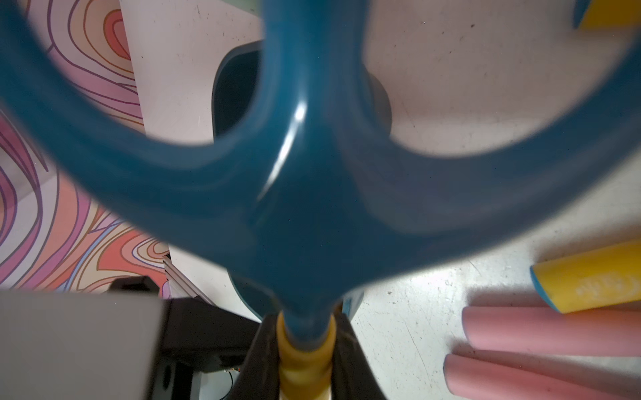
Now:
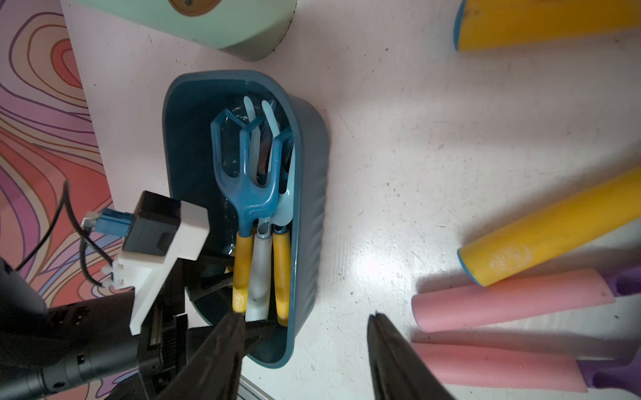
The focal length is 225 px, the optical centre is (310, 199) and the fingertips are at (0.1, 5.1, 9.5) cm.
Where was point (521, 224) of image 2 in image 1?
[627, 249]
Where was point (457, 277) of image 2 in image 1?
[522, 295]
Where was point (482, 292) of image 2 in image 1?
[557, 318]
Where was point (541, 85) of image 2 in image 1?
out of view
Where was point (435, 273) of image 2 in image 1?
[493, 287]
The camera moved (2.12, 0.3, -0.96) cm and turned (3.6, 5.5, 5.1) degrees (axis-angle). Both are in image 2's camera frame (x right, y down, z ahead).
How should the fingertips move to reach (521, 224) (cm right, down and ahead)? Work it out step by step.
Match in image 1: (627, 249)
Lens distortion: small
Corrected for the turn = (627, 249) rotated by (-3.6, -5.5, -5.1) degrees = (576, 233)
Shift in x = 576 − 521 = 55 px
Pixels from centre = 576 − 310 = 266 px
Depth = (focal length × move right − pixels from centre × move ahead) / shift = (225 × 2.12 − 266 × (-0.96)) / 55 = (477 − (-255.36)) / 55 = 732.36 / 55 = 13.3 cm
Right of the camera = (x − centre x) × depth / focal length = (521 − 310) × 13.3 / 225 = 12.5 cm
Down from the camera = (y − centre y) × depth / focal length = (224 − 199) × 13.3 / 225 = 1.5 cm
From the fingertips = (right, down, depth) − fingertips = (12.5, 1.5, 13.3) − (0.1, 5.1, 9.5) = (12.4, -3.6, 3.8) cm
Would the fingertips close on that exact spot? no
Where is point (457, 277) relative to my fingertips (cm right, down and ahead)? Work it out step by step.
Match in image 1: (522, 295)
Lens distortion: small
Corrected for the turn = (522, 295) rotated by (-3.6, -5.5, -5.1) degrees = (497, 286)
Shift in x = 497 − 457 = 40 px
Pixels from centre = 497 − 310 = 187 px
Depth = (focal length × move right − pixels from centre × move ahead) / shift = (225 × 2.12 − 187 × (-0.96)) / 40 = (477 − (-179.52)) / 40 = 656.52 / 40 = 16.4 cm
Right of the camera ≈ 10.8 cm
Down from the camera ≈ 5.3 cm
From the fingertips = (right, down, depth) − fingertips = (10.8, 5.3, 16.4) − (0.1, 5.1, 9.5) = (10.7, 0.2, 6.9) cm
Would the fingertips close on that exact spot? no
